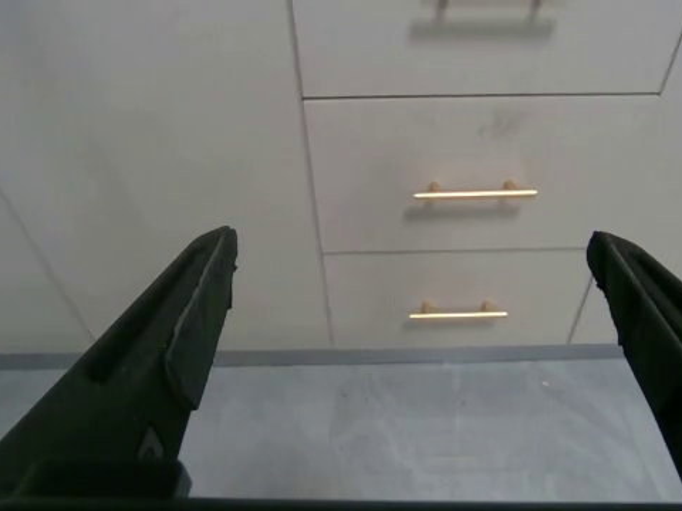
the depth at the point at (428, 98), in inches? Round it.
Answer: 20 in
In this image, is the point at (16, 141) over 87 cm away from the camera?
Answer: nope
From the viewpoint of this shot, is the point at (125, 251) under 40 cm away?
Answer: nope
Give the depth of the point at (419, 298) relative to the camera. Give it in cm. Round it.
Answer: 73 cm
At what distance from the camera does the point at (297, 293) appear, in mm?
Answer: 736 mm
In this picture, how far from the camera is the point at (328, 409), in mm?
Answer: 809 mm
